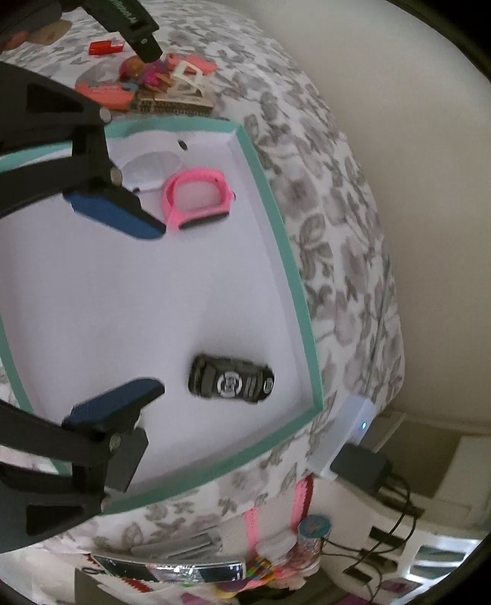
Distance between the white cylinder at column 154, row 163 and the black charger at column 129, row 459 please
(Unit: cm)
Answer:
Around 21.9 centimetres.
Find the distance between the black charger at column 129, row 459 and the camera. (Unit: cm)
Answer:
About 12.7 centimetres.
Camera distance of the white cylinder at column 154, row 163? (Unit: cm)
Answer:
About 14.9 centimetres.
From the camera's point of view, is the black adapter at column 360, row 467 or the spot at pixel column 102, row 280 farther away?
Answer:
It would be the black adapter at column 360, row 467.
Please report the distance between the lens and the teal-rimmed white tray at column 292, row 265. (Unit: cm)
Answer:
Somewhere near 19.1 centimetres.
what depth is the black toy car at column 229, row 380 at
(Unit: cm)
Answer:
15.9 centimetres.
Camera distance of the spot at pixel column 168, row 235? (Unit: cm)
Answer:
Estimated at 17.3 centimetres.
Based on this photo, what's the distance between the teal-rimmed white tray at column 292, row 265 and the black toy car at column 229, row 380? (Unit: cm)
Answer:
Roughly 10.8 centimetres in a straight line.
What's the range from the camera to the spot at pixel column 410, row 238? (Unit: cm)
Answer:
30.9 centimetres or so.
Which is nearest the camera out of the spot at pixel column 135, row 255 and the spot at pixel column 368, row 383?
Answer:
It looks like the spot at pixel column 135, row 255 is nearer.
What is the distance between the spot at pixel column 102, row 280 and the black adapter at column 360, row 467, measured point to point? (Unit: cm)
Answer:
Estimated: 31.0 centimetres.
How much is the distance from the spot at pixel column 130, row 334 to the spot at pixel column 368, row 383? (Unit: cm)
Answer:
Straight line: 31.4 centimetres.
